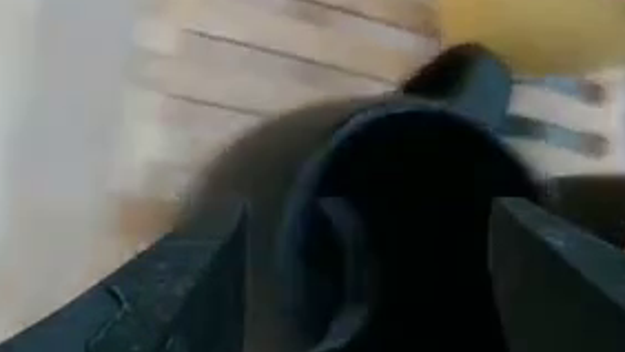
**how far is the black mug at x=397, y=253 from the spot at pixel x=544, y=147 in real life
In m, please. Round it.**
0.14

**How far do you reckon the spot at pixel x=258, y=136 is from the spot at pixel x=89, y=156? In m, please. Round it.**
0.24

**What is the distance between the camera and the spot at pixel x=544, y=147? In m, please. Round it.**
0.35

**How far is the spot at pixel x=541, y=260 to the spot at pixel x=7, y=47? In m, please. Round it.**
0.38

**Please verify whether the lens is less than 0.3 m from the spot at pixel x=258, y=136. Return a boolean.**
true

